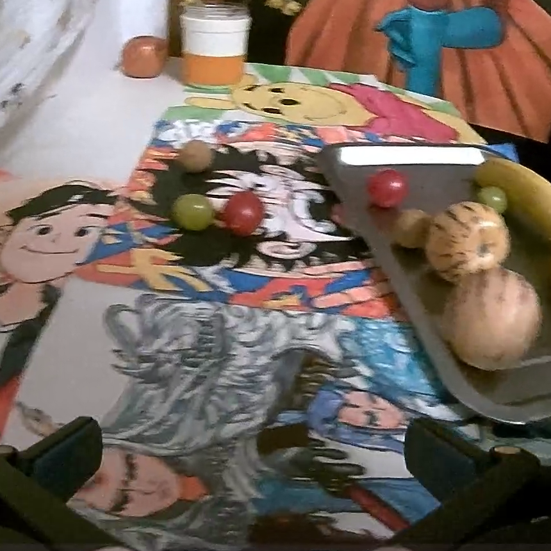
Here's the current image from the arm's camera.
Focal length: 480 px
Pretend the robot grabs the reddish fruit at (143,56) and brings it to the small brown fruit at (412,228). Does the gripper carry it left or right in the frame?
right
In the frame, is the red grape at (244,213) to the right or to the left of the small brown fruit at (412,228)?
left
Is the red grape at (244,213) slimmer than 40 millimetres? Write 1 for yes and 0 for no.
1
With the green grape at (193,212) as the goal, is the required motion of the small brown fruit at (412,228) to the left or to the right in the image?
left
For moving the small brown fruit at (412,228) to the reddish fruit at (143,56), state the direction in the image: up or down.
up
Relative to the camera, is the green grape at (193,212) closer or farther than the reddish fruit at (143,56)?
closer
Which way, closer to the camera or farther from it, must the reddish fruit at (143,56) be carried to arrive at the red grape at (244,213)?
closer
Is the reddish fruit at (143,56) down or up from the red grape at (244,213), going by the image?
up
